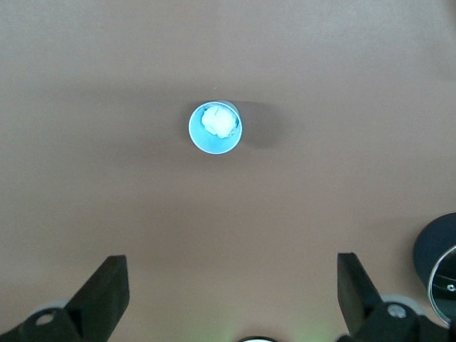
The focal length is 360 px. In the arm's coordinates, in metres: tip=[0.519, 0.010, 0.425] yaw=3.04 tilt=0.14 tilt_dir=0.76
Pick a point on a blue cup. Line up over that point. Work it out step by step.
Blue cup: at (215, 126)
Going straight down, the gripper lands at: (272, 106)
Gap right in the picture ≈ -0.091 m
Gap up in the picture ≈ -0.029 m
Picture right, in the arm's axes = (cos(yaw), sin(yaw)) = (cos(3.04), sin(3.04)) = (-0.995, 0.101)
Picture up, in the arm's axes = (-sin(yaw), cos(yaw)) = (-0.101, -0.995)
Move = gap right · picture right + gap up · picture up = -0.091 · (-0.995, 0.101) + (-0.029) · (-0.101, -0.995) = (0.093, 0.020) m
New position = tip + move = (0.519, 0.010) + (0.093, 0.020) = (0.612, 0.030) m
Length of the move = √(0.093² + 0.020²) = 0.095 m
Already lined up (within 0.02 m)? 0.095 ≥ 0.02, so no
